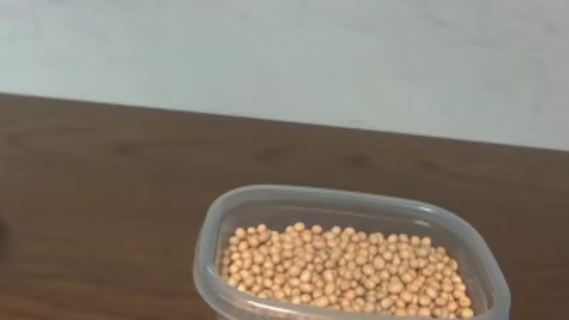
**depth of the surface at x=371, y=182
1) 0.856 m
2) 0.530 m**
2)

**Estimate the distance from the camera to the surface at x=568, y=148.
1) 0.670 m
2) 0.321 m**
1)

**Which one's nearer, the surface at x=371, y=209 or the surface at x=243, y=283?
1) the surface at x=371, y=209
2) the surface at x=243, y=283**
2)

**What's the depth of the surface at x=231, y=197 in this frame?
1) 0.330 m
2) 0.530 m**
1)

